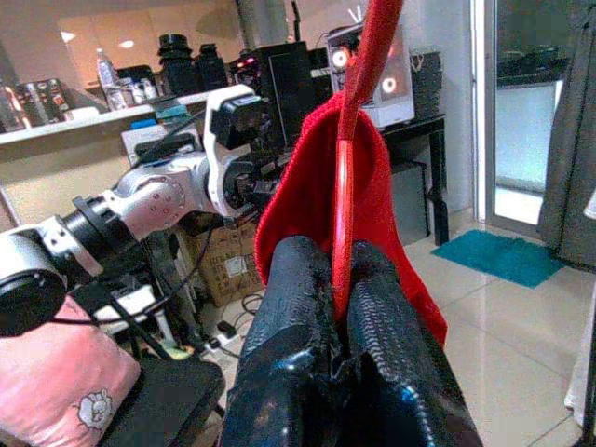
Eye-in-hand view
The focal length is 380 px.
Of the two, the spot at x=126, y=405 and the spot at x=55, y=405, the one nearest the camera is the spot at x=55, y=405.
The camera sees the spot at x=96, y=207 at a depth of 0.347 m.
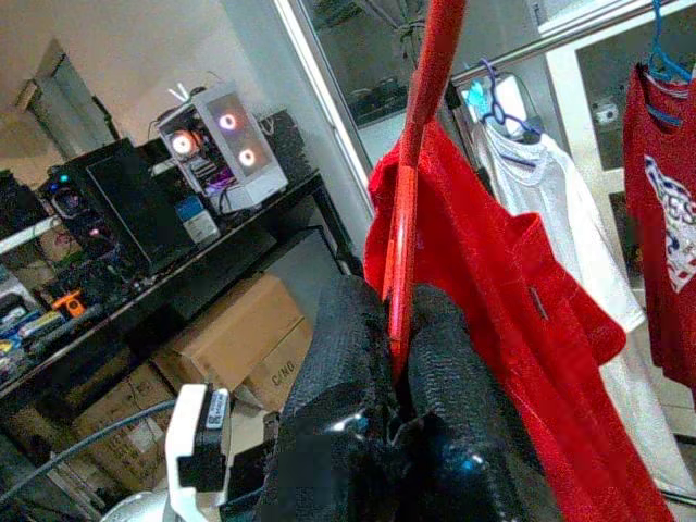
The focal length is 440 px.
The camera sees the spot at x=666, y=293 at a depth of 0.692 m.
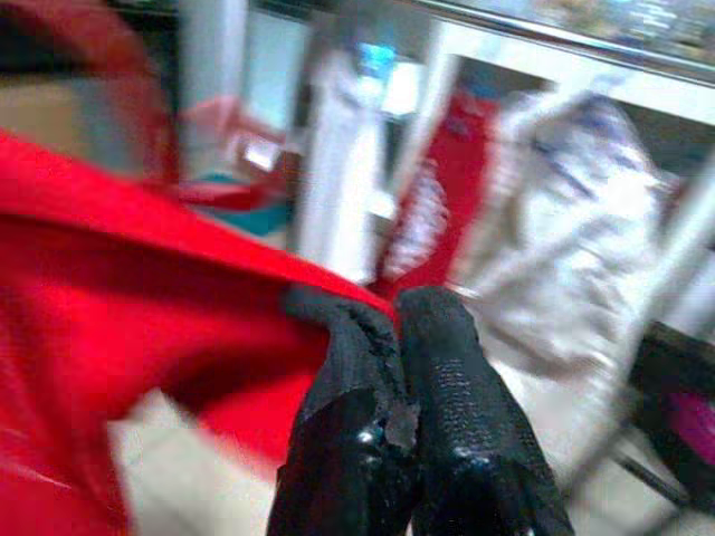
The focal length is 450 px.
The camera sees the spot at x=518, y=236 at a depth of 0.581 m.
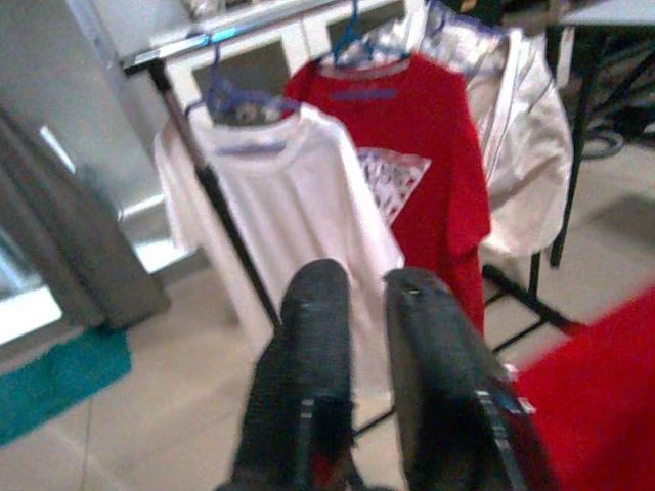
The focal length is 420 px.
The camera sees the spot at x=452, y=194 at a depth of 0.622 m.
